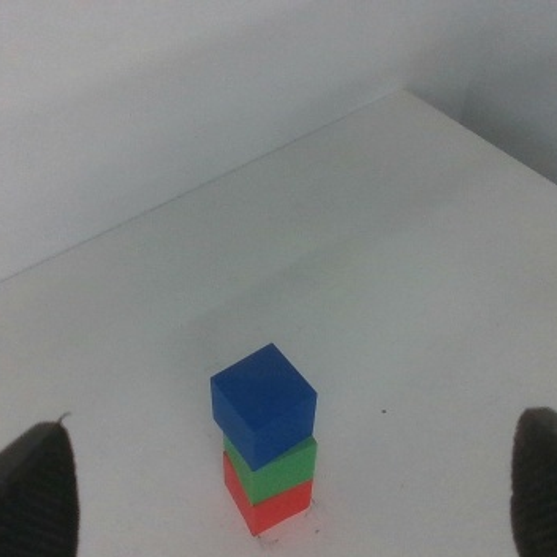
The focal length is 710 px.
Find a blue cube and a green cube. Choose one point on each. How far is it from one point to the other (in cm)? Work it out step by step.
Blue cube: at (261, 393), depth ≈ 45.0 cm
Green cube: at (265, 481), depth ≈ 49.1 cm
Offset in the image plane ≈ 6.7 cm
Depth offset = 49.1 - 45.0 = 4.1 cm
Straight-line distance = √(offset in the image plane² + depth offset²) = √(6.7² + 4.1²) = 7.9 cm
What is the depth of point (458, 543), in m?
0.544
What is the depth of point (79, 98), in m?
0.644
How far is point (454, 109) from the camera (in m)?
1.042
